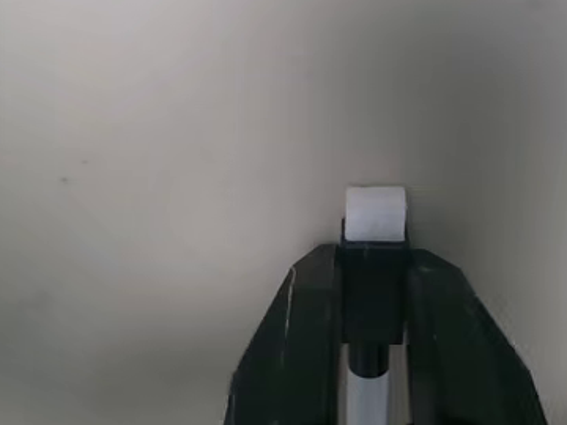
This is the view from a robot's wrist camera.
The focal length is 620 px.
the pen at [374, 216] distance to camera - 0.116 meters
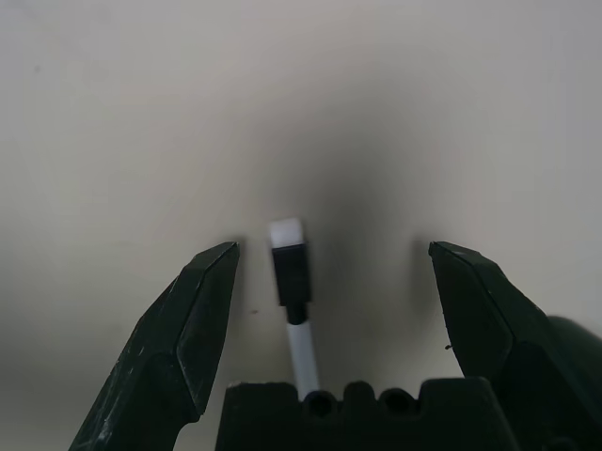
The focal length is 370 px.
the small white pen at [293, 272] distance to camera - 0.137 meters
